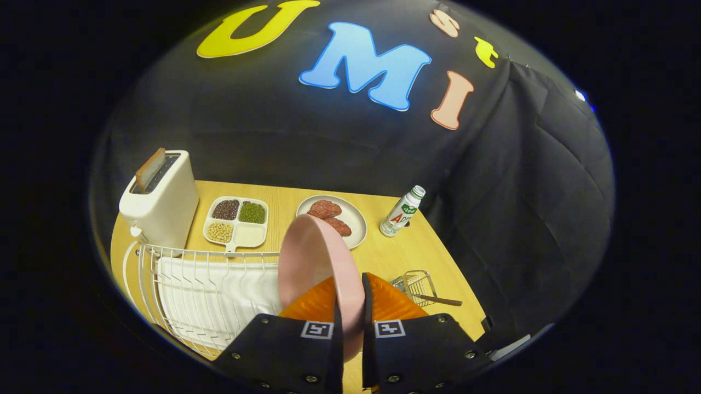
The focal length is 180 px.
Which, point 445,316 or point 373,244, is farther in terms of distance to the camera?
point 373,244

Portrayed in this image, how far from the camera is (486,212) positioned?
0.70 meters

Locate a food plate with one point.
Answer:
(350,216)

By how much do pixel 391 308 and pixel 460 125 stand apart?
824 mm

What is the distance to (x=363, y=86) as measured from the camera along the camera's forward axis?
40.5 cm

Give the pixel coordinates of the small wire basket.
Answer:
(418,285)

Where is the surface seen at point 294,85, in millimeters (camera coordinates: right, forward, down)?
(-159, 349, -356)

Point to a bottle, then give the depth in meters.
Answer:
(402,210), 0.488 meters

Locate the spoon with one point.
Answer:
(438, 300)

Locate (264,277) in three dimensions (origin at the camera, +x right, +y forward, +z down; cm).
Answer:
(-17.8, 29.1, 16.5)

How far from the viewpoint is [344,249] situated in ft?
0.41

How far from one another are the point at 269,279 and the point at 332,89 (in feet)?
1.80

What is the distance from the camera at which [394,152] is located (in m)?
0.63

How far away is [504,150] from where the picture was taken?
1.971ft

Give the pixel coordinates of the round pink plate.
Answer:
(314,262)

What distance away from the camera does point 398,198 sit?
0.81m

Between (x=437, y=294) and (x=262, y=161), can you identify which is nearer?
(x=437, y=294)

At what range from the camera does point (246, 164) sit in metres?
0.47

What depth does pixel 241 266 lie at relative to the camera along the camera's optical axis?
11.19 inches

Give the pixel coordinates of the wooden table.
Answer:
[383,255]

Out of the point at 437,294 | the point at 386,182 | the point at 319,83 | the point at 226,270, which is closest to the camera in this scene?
the point at 226,270

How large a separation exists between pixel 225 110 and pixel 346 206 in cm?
50.6

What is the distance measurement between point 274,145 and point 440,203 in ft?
2.88
